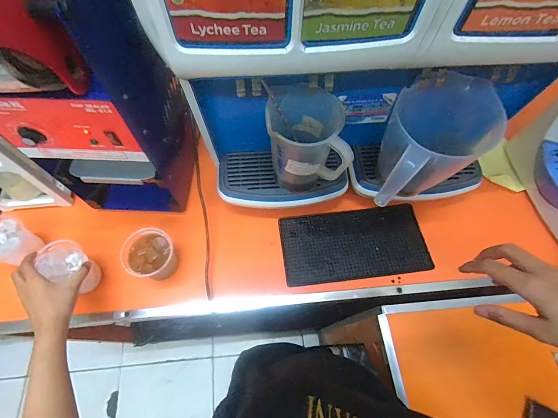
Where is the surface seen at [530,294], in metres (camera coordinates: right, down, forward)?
(0.232, 0.079, 0.284)

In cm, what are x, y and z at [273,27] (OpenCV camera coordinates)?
(-0.5, -17.0, 27.9)

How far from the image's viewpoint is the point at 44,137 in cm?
41.8

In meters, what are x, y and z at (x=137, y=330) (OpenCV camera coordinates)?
(-0.581, 0.495, 1.197)

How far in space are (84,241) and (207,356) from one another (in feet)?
3.100

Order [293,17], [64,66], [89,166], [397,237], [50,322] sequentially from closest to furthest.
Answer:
[293,17] < [64,66] < [50,322] < [89,166] < [397,237]

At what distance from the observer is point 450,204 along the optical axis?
0.824m

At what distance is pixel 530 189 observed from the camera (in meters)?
0.692

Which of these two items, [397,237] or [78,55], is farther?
[397,237]

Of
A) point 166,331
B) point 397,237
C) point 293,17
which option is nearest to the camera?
point 293,17

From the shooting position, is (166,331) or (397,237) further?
(166,331)

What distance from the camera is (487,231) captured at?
0.778 metres

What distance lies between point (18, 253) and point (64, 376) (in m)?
0.271

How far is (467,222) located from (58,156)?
3.045 feet

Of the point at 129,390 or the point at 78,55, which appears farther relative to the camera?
the point at 129,390

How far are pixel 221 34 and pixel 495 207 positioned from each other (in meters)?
0.747

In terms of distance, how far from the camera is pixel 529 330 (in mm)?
289

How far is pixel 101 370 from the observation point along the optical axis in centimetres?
127.4

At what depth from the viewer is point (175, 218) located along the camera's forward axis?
0.634 meters

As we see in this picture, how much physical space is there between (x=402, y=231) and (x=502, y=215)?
299mm

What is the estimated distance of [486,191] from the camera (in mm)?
732

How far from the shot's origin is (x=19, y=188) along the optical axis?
610 millimetres

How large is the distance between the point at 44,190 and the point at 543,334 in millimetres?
796
